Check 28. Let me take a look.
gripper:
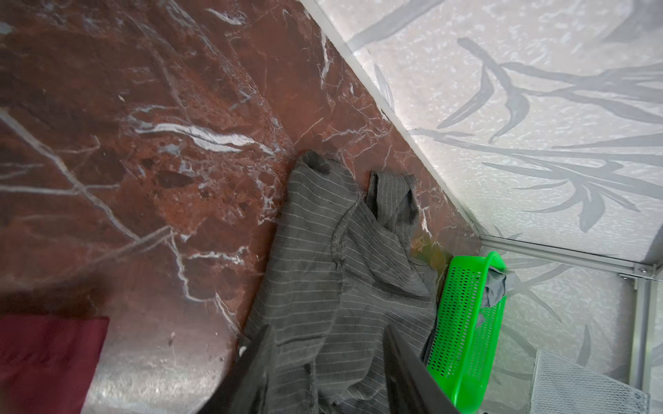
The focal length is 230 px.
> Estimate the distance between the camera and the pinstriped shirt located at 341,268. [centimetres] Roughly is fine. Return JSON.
{"estimate_cm": 34}
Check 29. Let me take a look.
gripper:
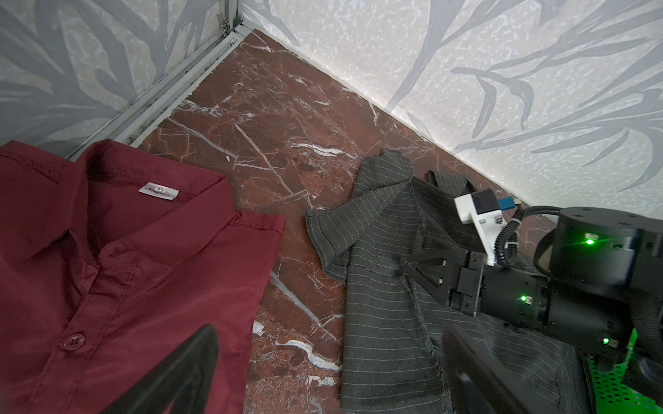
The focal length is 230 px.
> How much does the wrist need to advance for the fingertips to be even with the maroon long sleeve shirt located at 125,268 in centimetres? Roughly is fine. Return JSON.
{"estimate_cm": 11}
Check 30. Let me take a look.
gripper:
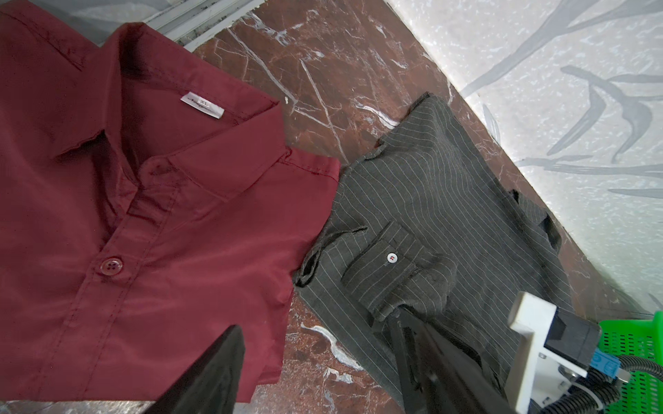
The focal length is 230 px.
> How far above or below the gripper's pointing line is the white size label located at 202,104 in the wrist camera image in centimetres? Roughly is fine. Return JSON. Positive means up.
{"up_cm": 7}
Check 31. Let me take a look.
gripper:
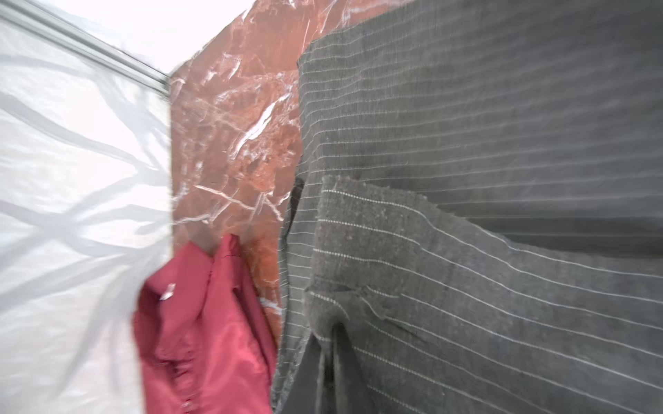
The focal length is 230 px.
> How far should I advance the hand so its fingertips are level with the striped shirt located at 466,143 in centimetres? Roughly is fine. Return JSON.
{"estimate_cm": 10}
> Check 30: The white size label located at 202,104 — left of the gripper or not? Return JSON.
{"estimate": true}
